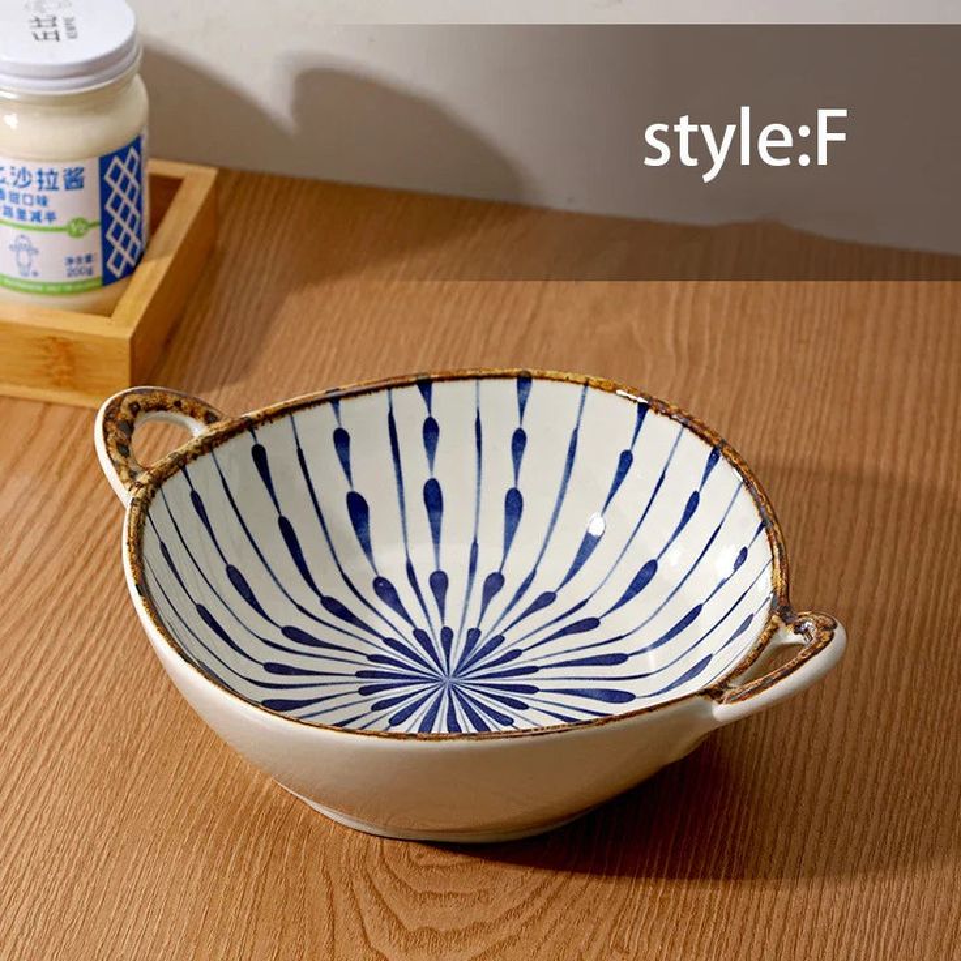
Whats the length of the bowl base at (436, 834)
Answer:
0.093 m
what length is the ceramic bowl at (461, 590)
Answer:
0.236 m
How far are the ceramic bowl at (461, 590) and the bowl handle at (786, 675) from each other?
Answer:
0.169 m
